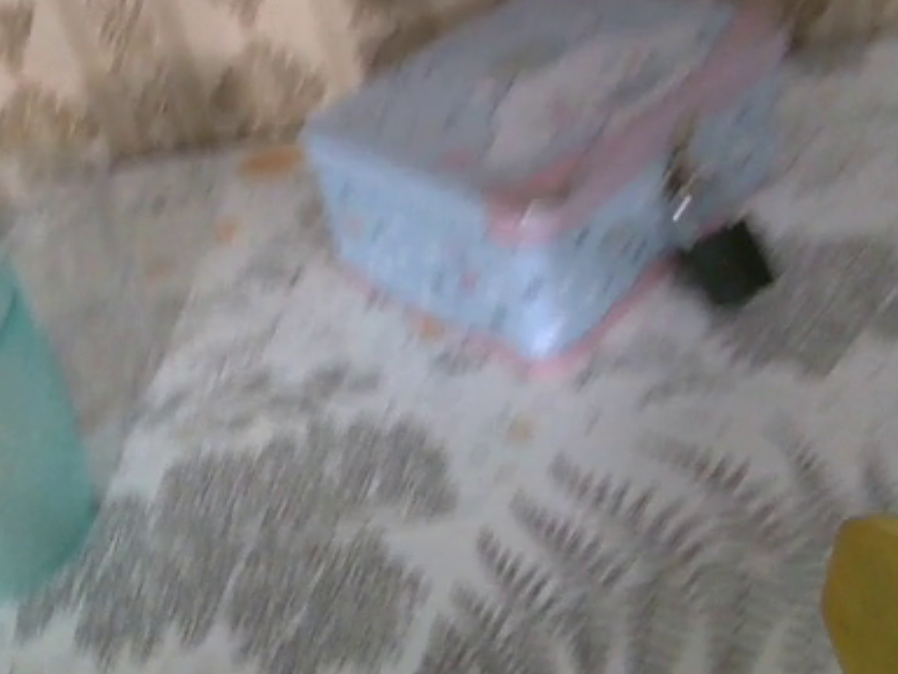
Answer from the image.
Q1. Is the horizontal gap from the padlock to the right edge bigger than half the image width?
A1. no

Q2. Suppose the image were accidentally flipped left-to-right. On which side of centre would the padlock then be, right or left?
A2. left

